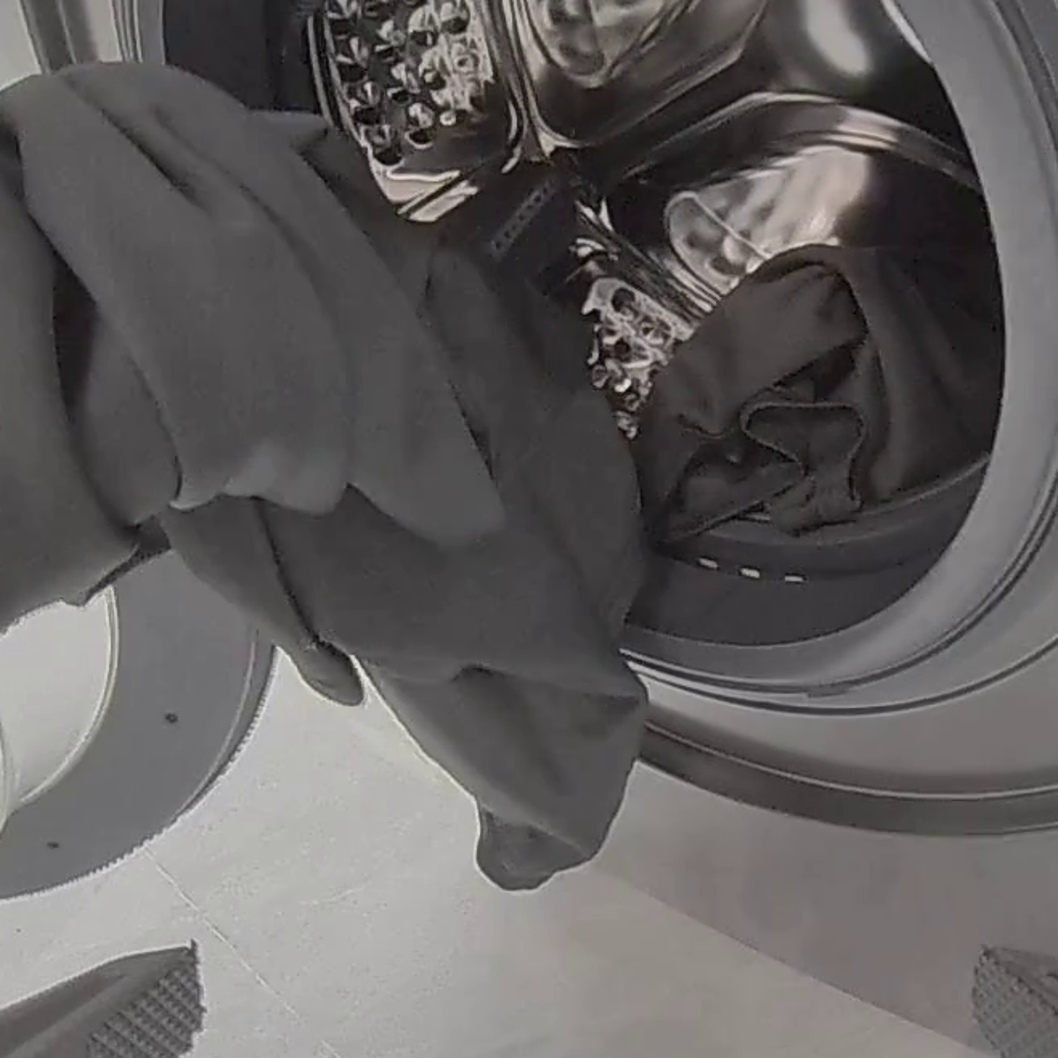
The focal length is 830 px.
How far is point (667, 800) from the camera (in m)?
0.408
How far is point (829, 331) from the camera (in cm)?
28.5
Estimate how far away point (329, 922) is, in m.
0.663
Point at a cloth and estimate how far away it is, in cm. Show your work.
Location: (840, 381)
Opposite edges: (806, 250), (828, 525)
Size in the image = sqrt((828 - 806)**2 + (525 - 250)**2) = 276 px
Physical size ~ 10.2 cm
Depth = focal length * physical size / size in the image = 830 * 10.2 / 276 = 30.7 cm
